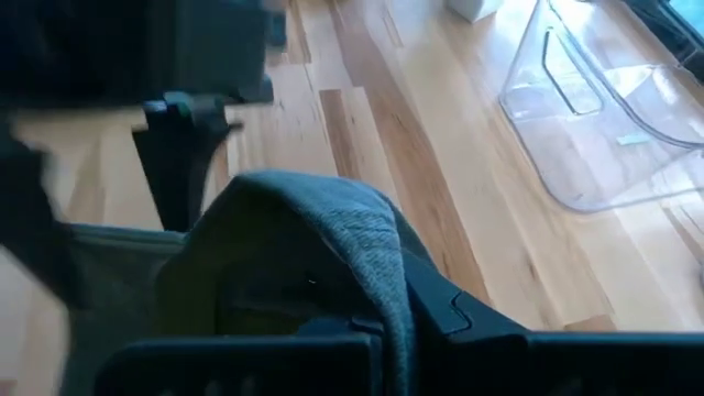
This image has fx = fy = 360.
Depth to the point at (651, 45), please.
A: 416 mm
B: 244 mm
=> A
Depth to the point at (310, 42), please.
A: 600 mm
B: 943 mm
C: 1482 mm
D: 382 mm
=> D
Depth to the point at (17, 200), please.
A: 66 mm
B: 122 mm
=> B
